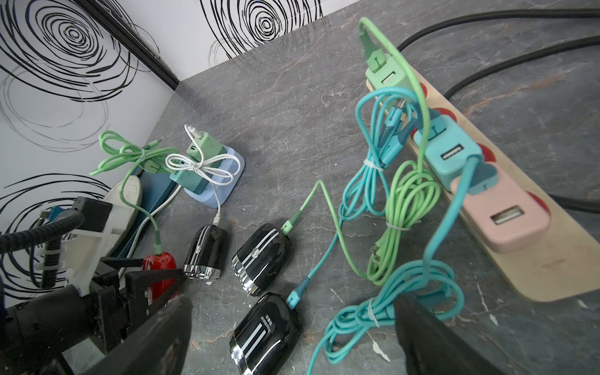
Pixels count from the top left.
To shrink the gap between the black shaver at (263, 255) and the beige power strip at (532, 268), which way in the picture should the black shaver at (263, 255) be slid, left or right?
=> right
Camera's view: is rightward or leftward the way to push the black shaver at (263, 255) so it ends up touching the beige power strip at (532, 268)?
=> rightward
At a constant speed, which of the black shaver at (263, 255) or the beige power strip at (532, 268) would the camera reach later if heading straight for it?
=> the black shaver
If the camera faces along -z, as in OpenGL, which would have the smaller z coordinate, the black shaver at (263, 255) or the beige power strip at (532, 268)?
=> the black shaver
